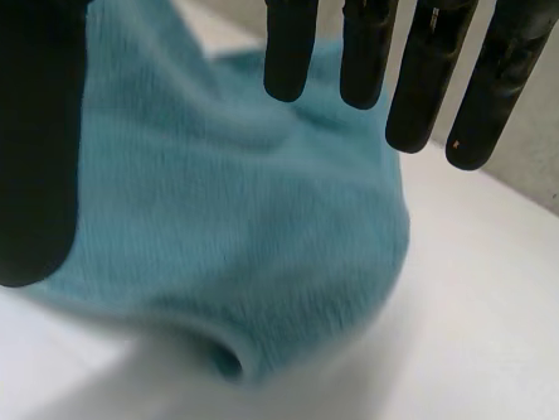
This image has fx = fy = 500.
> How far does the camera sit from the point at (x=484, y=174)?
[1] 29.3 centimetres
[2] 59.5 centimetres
[2]
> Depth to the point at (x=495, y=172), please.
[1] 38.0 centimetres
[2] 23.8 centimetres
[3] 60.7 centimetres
[3]
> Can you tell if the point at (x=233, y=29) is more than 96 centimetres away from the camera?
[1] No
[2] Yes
[1]
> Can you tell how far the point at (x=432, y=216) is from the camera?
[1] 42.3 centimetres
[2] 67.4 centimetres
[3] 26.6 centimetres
[1]
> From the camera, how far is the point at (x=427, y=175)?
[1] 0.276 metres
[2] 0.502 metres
[2]
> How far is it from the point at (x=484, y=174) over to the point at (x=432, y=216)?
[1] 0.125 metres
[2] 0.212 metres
[2]
